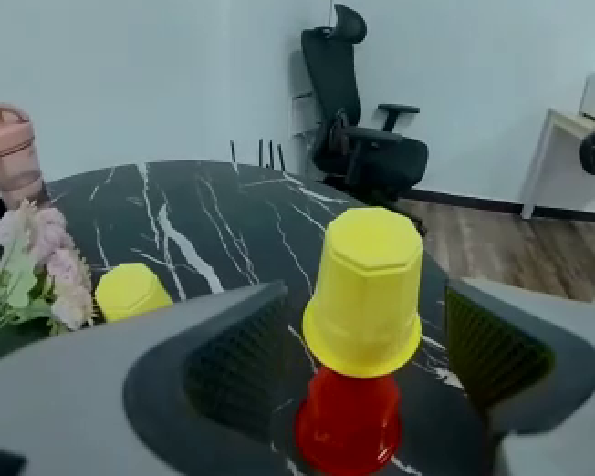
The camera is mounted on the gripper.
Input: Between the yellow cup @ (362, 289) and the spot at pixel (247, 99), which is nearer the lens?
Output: The spot at pixel (247, 99) and the yellow cup @ (362, 289) differ in depth, and the closer of them is the yellow cup @ (362, 289).
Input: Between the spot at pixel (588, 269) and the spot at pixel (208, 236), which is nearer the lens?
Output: The spot at pixel (208, 236) and the spot at pixel (588, 269) differ in depth, and the closer of them is the spot at pixel (208, 236).
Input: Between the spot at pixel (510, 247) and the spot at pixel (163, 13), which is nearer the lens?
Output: The spot at pixel (163, 13) and the spot at pixel (510, 247) differ in depth, and the closer of them is the spot at pixel (163, 13).
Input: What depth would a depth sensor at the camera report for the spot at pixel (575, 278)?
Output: The spot at pixel (575, 278) has a depth from the camera of 1019 millimetres.
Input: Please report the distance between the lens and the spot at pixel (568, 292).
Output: The scene depth at the spot at pixel (568, 292) is 974 millimetres.
